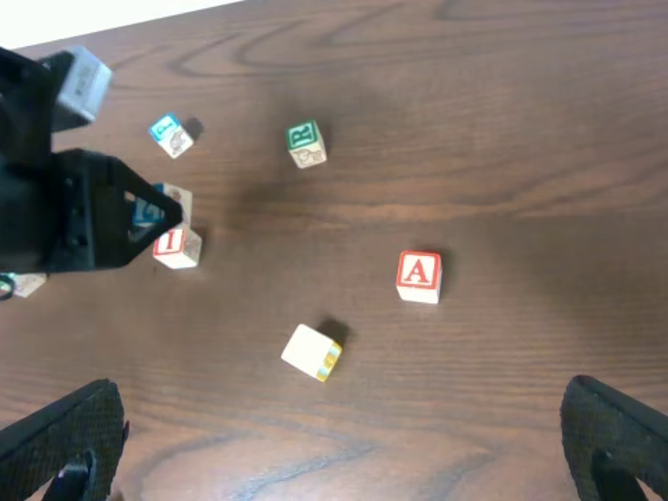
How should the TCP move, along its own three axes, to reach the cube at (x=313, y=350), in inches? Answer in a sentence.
The hand-frame displacement from the fingertips to the cube at (x=313, y=350) is 0.7 inches to the left, 5.4 inches down and 8.0 inches forward.

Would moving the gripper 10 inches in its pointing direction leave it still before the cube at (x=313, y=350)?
No.

